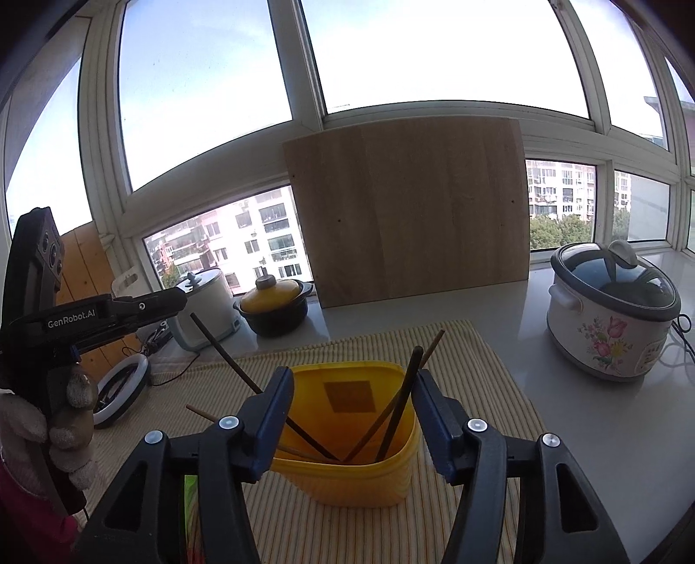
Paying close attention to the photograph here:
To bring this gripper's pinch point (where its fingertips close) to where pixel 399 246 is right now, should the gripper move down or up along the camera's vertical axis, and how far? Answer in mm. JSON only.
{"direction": "up", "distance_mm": 158}

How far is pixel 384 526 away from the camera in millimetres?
207

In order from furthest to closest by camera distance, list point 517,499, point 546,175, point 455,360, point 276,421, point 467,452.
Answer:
point 546,175
point 455,360
point 517,499
point 276,421
point 467,452

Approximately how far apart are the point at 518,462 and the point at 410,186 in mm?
559

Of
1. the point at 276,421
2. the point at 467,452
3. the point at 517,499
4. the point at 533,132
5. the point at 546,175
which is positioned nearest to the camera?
the point at 467,452

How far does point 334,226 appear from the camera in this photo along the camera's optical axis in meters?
0.579

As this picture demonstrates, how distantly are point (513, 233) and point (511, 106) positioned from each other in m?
0.365

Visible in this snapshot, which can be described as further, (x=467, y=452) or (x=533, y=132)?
(x=533, y=132)

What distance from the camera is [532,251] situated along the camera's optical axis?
668 millimetres

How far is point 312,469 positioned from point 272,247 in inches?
25.55

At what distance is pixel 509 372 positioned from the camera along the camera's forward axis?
0.361 m

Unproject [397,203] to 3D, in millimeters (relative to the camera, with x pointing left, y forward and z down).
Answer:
(-103, 547, -211)

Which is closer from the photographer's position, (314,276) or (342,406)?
(342,406)

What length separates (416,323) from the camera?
535 millimetres

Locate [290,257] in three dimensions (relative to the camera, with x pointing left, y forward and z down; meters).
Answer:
(0.167, 0.732, -0.121)

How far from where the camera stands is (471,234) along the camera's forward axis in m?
0.561

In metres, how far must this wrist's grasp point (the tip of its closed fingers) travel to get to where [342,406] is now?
0.173

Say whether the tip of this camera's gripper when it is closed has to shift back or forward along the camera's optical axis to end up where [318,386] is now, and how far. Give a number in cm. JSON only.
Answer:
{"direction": "forward", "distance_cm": 14.2}

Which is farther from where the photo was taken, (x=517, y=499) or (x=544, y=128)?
(x=544, y=128)

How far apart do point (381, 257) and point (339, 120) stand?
1.157ft

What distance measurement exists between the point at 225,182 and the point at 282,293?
1.058 ft

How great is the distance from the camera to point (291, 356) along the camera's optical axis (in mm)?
505

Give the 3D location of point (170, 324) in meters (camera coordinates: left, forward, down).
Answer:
(0.416, 0.522, 0.056)

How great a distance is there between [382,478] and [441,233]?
52.4 centimetres

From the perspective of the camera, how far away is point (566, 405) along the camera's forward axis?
0.879ft

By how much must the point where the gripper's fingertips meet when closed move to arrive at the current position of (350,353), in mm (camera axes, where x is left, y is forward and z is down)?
(0, 354, 60)

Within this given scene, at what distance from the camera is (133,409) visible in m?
0.408
